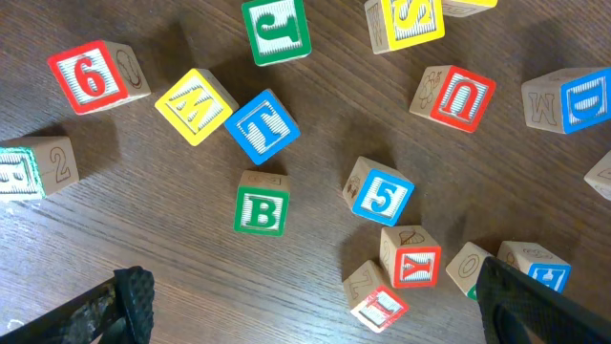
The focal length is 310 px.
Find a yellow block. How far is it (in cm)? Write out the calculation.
Pixel: (194, 106)
Edges: (174, 126), (220, 84)
Size in pixels = sqrt((220 - 174)**2 + (126 - 84)**2) = 62 px
Physical size ~ 3.4 cm
Depth = focal length * physical size / size in pixels = 310 * 3.4 / 62 = 17.0 cm
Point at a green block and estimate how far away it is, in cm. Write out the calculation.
Pixel: (274, 17)
Edges: (248, 35), (307, 23)
Size in pixels = sqrt((307 - 248)**2 + (35 - 23)**2) = 60 px
Physical size ~ 3.0 cm
Depth = focal length * physical size / size in pixels = 310 * 3.0 / 60 = 15.5 cm
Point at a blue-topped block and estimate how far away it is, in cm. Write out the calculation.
Pixel: (262, 125)
Edges: (240, 145), (286, 110)
Size in pixels = sqrt((286 - 240)**2 + (145 - 110)**2) = 58 px
Physical size ~ 3.1 cm
Depth = focal length * physical size / size in pixels = 310 * 3.1 / 58 = 16.6 cm
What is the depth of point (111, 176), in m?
0.202
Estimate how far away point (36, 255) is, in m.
0.215
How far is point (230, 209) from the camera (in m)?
0.215
